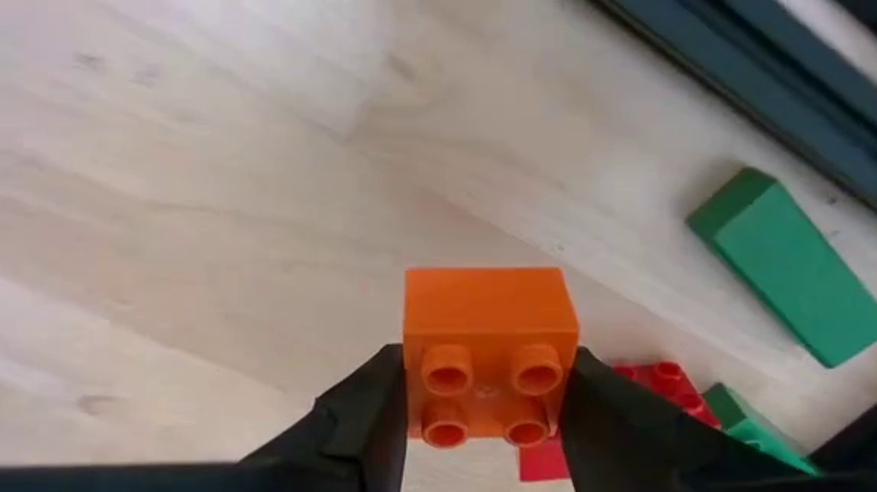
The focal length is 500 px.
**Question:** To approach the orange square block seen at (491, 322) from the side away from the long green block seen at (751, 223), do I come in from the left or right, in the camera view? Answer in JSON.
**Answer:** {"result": "left"}

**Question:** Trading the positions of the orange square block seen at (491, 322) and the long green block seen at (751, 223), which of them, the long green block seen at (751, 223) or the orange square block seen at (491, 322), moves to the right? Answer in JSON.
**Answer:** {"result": "the orange square block"}

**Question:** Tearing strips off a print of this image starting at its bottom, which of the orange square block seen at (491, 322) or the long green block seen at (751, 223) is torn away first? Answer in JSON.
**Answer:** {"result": "the orange square block"}

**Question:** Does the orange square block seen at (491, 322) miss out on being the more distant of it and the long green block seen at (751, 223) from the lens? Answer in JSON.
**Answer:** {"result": "yes"}

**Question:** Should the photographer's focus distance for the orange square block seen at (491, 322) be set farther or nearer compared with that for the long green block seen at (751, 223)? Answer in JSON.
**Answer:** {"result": "nearer"}

